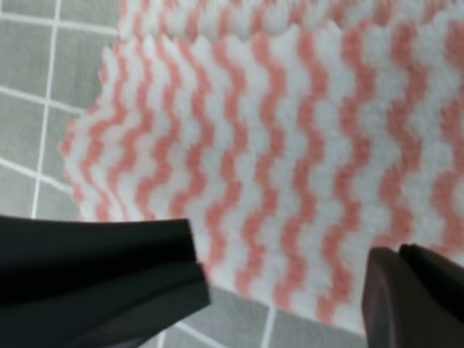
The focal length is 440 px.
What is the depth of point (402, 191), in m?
0.143
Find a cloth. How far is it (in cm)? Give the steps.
Location: (307, 148)
Endpoints: (258, 33), (285, 310)
Apparent size = √((285 − 258)² + (310 − 33)²) = 278 px
Actual size ≈ 10.4 cm
Depth = focal length × actual size ÷ apparent size = 440 × 10.4 ÷ 278 = 16.5 cm
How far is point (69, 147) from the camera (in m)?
0.218
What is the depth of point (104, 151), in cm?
20.3
